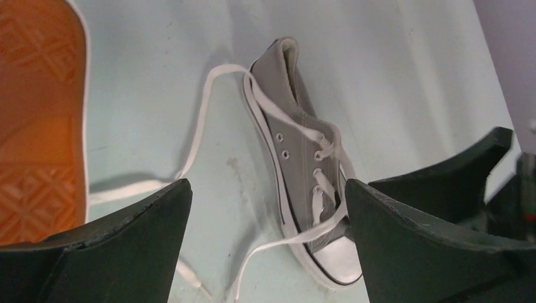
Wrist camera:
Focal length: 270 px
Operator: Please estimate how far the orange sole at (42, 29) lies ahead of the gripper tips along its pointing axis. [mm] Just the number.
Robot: 93
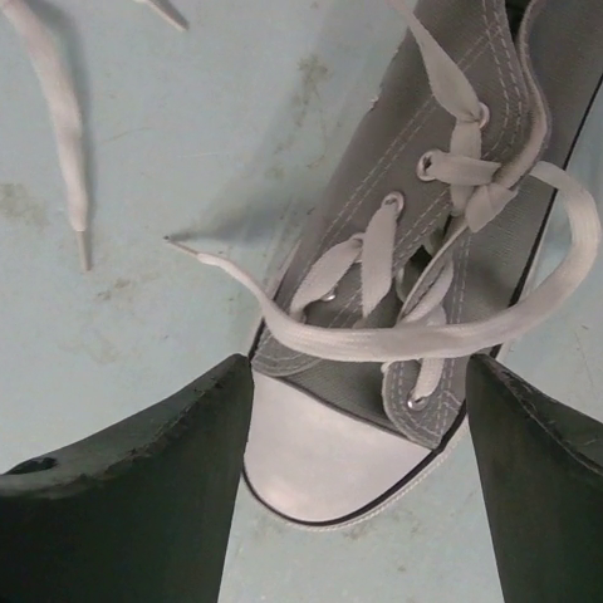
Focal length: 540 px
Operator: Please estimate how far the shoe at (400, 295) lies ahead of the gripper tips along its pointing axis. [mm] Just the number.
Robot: 24
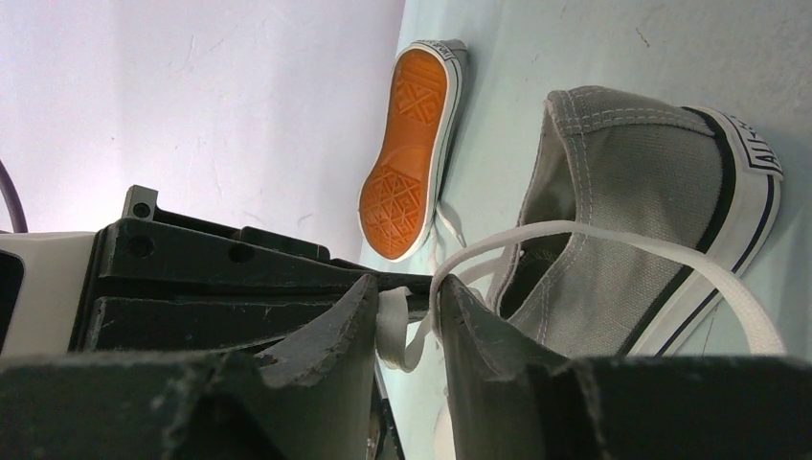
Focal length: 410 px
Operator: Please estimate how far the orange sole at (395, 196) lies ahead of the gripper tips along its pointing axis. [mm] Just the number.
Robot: 220
